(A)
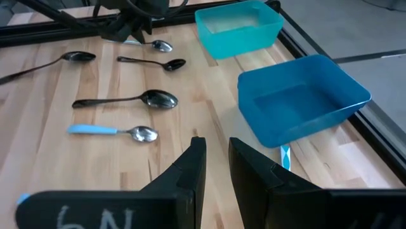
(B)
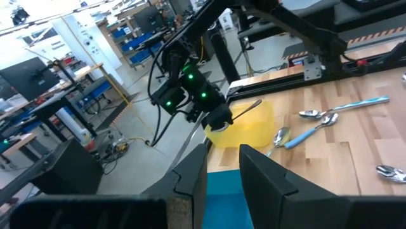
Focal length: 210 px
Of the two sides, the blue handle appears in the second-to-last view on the left.
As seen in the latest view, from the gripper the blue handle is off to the right.
